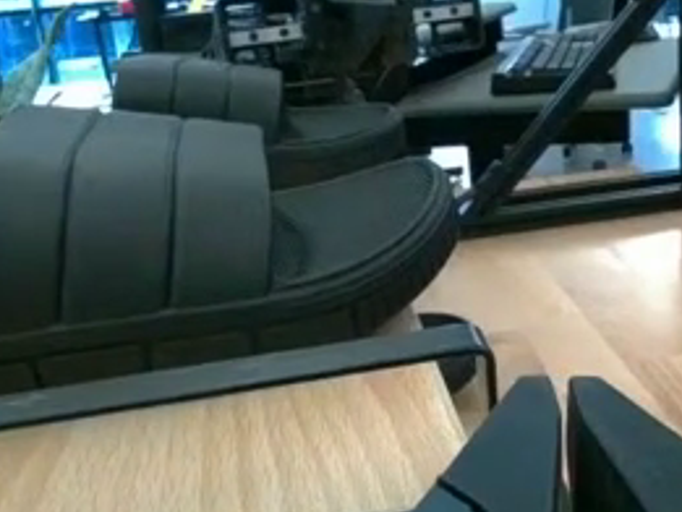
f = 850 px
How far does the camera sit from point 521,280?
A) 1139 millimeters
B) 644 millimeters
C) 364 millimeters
B) 644 millimeters
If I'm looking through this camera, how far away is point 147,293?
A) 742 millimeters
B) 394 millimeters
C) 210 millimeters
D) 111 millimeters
C) 210 millimeters
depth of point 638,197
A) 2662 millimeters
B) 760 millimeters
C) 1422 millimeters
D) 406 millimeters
B) 760 millimeters
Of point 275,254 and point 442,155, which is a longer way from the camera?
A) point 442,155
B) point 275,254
A) point 442,155
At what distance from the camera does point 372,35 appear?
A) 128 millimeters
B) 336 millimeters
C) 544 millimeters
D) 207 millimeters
C) 544 millimeters
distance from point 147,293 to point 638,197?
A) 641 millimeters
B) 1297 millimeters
A) 641 millimeters
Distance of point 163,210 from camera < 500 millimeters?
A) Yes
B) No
A) Yes
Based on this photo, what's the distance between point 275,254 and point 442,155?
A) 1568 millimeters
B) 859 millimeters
B) 859 millimeters
